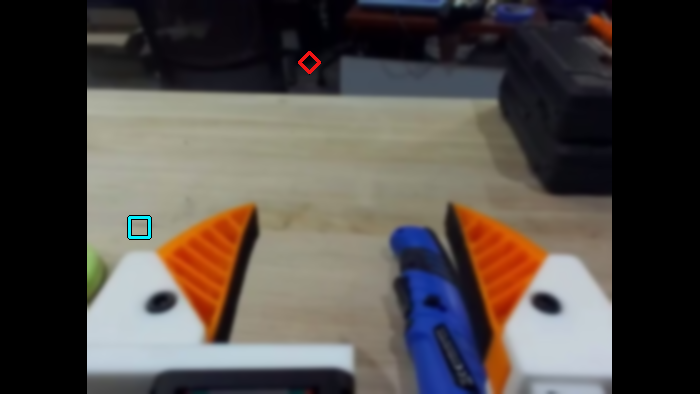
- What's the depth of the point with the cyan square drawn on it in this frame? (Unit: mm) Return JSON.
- {"estimate_mm": 417}
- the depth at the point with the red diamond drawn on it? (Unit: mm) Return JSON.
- {"estimate_mm": 2785}
